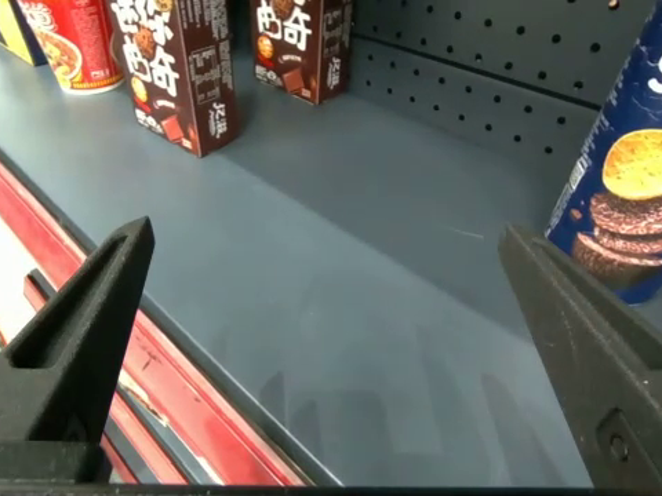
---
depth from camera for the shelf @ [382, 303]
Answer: Its depth is about 23.7 cm.
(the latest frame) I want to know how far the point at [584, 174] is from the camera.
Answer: Around 22.6 cm.
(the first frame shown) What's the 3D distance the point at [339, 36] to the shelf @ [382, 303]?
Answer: They're about 25.4 cm apart.
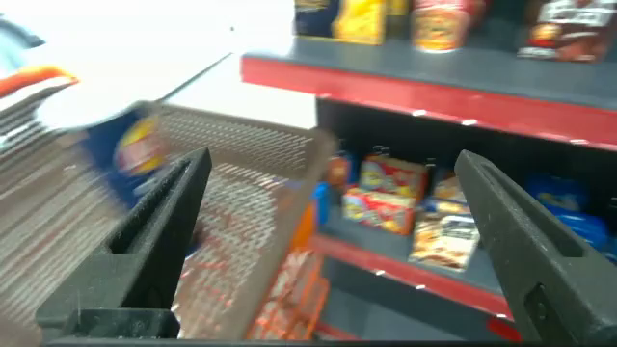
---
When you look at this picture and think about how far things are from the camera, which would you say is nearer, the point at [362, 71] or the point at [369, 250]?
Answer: It's the point at [362, 71].
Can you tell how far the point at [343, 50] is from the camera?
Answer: 51.4 cm.
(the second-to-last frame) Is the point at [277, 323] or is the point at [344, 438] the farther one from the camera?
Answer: The point at [277, 323], I'd say.
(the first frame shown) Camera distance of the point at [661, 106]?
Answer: The camera is 18.3 cm from the point at [661, 106].
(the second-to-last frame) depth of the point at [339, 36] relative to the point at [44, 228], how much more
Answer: Looks like 10.5 cm.
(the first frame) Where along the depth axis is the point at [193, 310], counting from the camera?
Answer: Approximately 22.4 cm.
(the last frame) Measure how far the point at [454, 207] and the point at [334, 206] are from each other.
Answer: They're about 29.5 cm apart.
